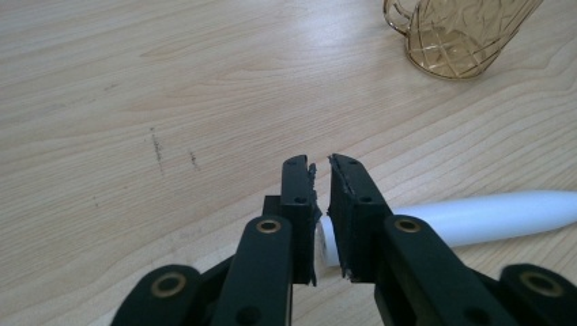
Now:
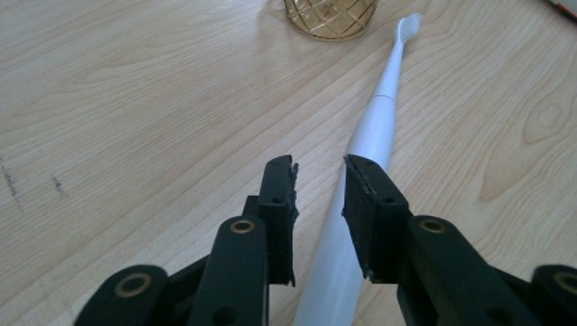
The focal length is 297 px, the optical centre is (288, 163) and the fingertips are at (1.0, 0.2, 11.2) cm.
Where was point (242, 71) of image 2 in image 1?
[361, 92]
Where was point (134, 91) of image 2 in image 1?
[264, 93]
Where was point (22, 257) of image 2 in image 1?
[158, 212]
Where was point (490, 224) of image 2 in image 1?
out of view
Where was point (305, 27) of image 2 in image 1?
[423, 64]
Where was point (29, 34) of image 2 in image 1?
[186, 35]
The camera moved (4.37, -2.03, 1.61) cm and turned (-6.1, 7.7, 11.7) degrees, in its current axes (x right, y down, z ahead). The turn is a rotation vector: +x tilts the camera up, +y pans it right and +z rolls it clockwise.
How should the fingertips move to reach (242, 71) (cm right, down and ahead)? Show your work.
Match in image 1: (361, 92)
Lens distortion: small
Without the rotation = (361, 92) rotated by (6.1, -7.7, -11.7) degrees = (303, 50)
Parallax in x = 303 - 242 = 61 px
Pixels from centre = 303 - 288 = 15 px
Depth = (focal length · move right - pixels from centre · move ahead) / parallax = (297 · 4.37 - 15 · 1.61) / 61 = (1297.89 - 24.15) / 61 = 1273.74 / 61 = 20.9 cm
Right of the camera = (x - centre x) · depth / focal length = (242 - 288) · 20.9 / 297 = -3.2 cm
Down from the camera = (y - centre y) · depth / focal length = (71 - 163) · 20.9 / 297 = -6.5 cm
Offset = (right, down, depth) - fingertips = (-3.2, -6.5, 20.9) - (1.0, 0.2, 11.2) = (-4.2, -6.7, 9.7) cm
Is that point where the fingertips would close? no
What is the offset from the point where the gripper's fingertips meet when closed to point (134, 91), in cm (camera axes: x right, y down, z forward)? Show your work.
Match in image 1: (264, 93)
Lens distortion: small
Without the rotation = (264, 93) rotated by (6.1, -7.7, -11.7) degrees = (204, 68)
Parallax in x = 204 - 134 = 70 px
Pixels from centre = 204 - 288 = -84 px
Depth = (focal length · move right - pixels from centre · move ahead) / parallax = (297 · 4.37 - (-84) · 1.61) / 70 = (1297.89 - (-135.24)) / 70 = 1433.13 / 70 = 20.5 cm
Right of the camera ≈ -10.8 cm
Down from the camera ≈ -5.0 cm
Offset = (right, down, depth) - fingertips = (-10.8, -5.0, 20.5) - (1.0, 0.2, 11.2) = (-11.8, -5.2, 9.3) cm
Is that point where the fingertips would close? no
